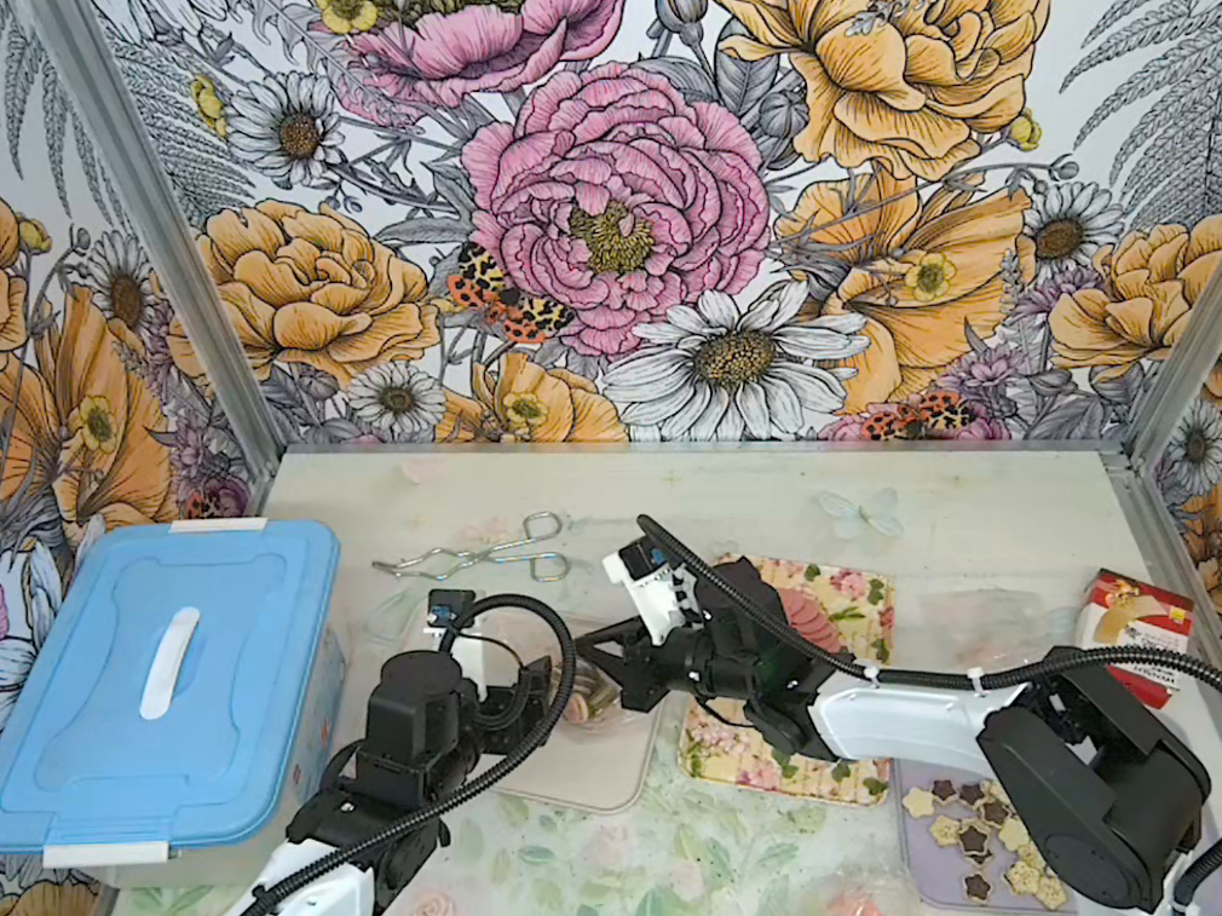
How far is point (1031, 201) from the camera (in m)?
1.014
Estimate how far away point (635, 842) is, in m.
0.896
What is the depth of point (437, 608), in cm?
72.3
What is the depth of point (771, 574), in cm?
110.4
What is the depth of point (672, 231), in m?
1.041
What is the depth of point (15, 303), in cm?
79.7
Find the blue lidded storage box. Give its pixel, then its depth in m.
(177, 718), 0.784 m
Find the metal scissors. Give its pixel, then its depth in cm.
(547, 566), 112.2 cm
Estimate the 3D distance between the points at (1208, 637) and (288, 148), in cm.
117.2
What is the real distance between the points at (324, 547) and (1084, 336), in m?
0.933
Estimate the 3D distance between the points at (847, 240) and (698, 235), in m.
0.170
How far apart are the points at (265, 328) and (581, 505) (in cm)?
44.3
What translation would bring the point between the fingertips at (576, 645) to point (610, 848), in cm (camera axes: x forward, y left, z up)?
1.2, -3.2, -19.9
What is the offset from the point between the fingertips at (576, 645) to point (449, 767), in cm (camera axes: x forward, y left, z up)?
-19.0, 7.6, -6.9
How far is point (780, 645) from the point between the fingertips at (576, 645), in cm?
22.5
